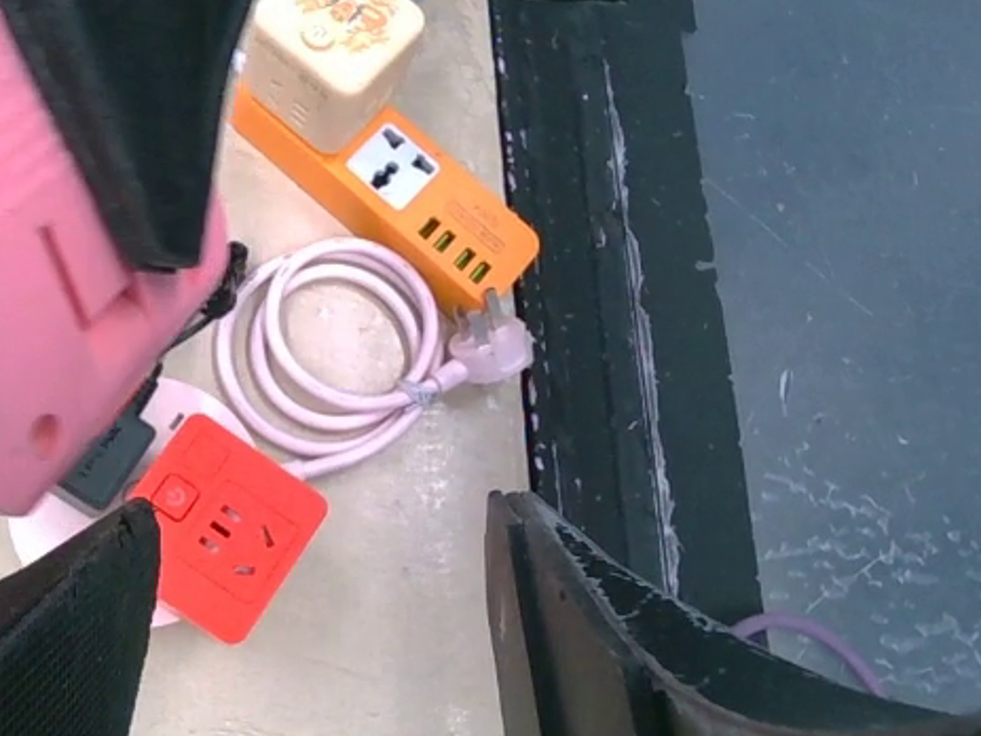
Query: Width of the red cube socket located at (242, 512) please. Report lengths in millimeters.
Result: 59
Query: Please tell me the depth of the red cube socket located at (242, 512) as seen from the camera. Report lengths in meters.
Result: 0.31
